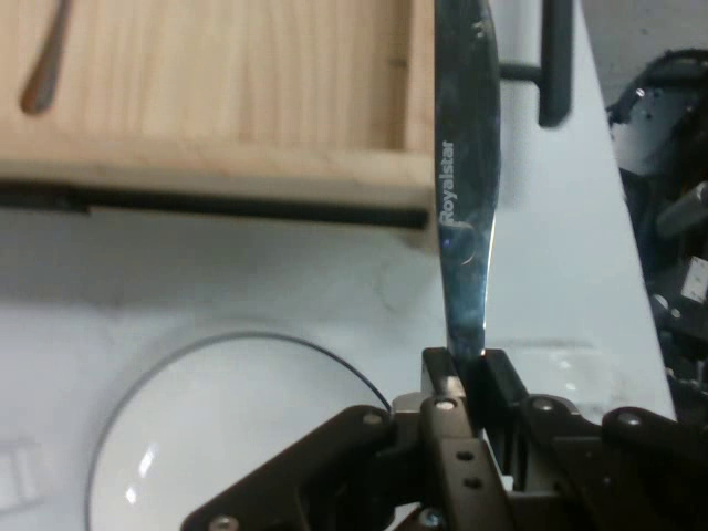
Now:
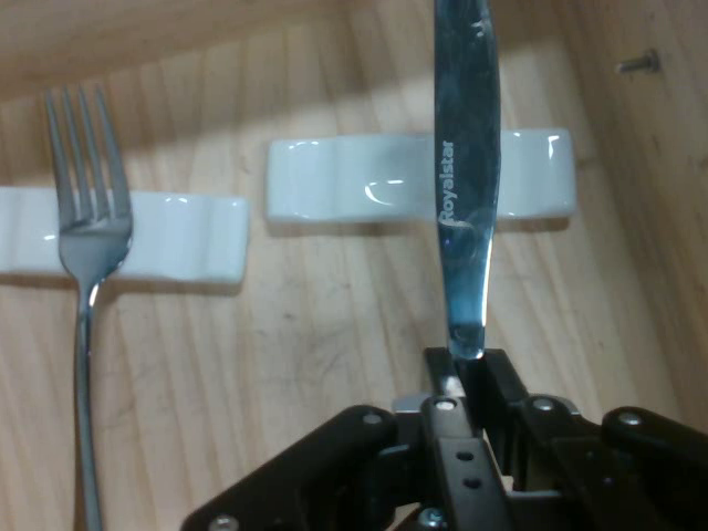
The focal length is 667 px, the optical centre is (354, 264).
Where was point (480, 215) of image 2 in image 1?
moved
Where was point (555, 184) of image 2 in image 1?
out of view
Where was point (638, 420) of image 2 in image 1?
on the gripper
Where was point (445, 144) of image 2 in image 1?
moved
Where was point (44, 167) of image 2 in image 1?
out of view
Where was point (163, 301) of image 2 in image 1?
out of view
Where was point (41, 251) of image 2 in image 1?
out of view
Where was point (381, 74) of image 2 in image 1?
out of view
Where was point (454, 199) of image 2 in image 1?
moved
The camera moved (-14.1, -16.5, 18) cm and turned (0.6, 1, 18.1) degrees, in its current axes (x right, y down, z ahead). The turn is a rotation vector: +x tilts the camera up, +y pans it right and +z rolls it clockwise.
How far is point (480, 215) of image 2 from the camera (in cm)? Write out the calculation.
In image 1: it moved, so can't triangulate
Depth ≈ 17.3 cm
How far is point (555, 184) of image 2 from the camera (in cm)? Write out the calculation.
In image 1: out of view, so can't triangulate
Depth ≈ 24.6 cm
